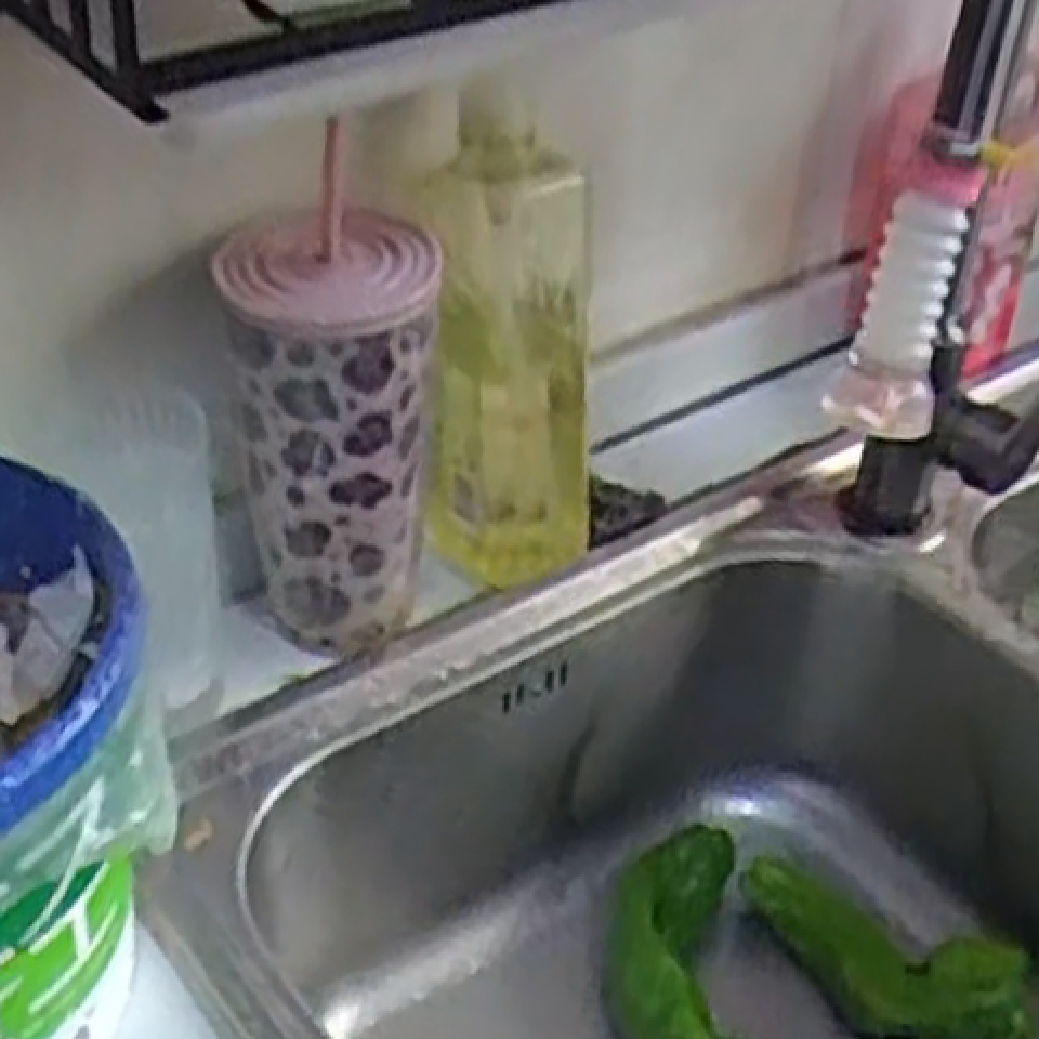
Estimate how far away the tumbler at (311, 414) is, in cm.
74.4
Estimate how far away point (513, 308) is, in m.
0.736
